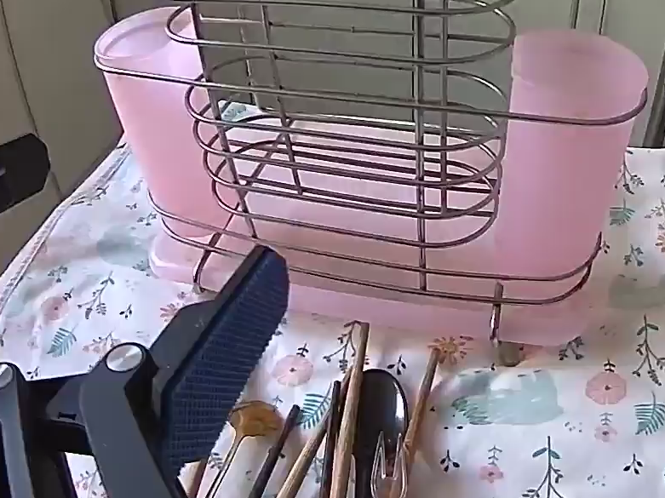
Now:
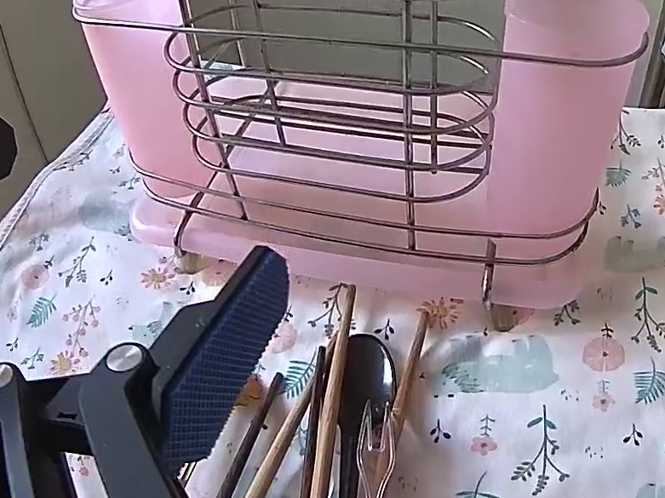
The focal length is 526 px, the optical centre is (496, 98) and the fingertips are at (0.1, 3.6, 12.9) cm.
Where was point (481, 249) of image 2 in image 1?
[489, 289]
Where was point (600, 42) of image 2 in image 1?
[604, 99]
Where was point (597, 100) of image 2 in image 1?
[596, 156]
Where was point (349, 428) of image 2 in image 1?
[364, 458]
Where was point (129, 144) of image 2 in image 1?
[149, 184]
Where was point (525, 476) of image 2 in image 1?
out of view
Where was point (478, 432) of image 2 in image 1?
[485, 462]
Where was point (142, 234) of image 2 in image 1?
[161, 270]
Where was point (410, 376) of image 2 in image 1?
[421, 408]
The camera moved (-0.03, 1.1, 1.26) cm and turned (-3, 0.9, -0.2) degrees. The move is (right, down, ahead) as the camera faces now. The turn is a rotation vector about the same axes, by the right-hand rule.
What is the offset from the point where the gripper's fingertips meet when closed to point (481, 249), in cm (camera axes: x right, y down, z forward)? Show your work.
Same point in image 1: (489, 289)
Lens distortion: small
With the camera's turn undone = (489, 289) rotated by (3, -0.9, 0.2) degrees = (480, 258)
Shift in y = 258 - 249 = 9 px, too small to triangulate
Estimated depth ≈ 26.1 cm
Right of the camera ≈ -0.8 cm
Down from the camera ≈ 7.7 cm
Offset = (right, down, depth) - fingertips = (-0.8, 7.7, 26.1) - (0.1, 3.6, 12.9) = (-0.9, 4.1, 13.2) cm
Between the fingers? no
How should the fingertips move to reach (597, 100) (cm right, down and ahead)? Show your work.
Same point in image 1: (596, 156)
Lens distortion: small
With the camera's turn undone = (596, 156) rotated by (3, -0.9, 0.2) degrees = (587, 128)
Shift in y = 128 - 100 = 28 px
Pixels from centre = 128 - 98 = 30 px
Depth = (focal length × move down - pixels from centre × move ahead) / shift = (526 × 1.1 - 30 × 1.26) / 28 = (578.6 - 37.8) / 28 = 540.8 / 28 = 19.3 cm
Right of the camera = (x - centre x) × depth / focal length = (597 - 496) × 19.3 / 526 = 3.7 cm
Down from the camera = (y - centre y) × depth / focal length = (100 - 98) × 19.3 / 526 = 0.1 cm
Offset = (right, down, depth) - fingertips = (3.7, 0.1, 19.3) - (0.1, 3.6, 12.9) = (3.6, -3.5, 6.4) cm
Between the fingers? no
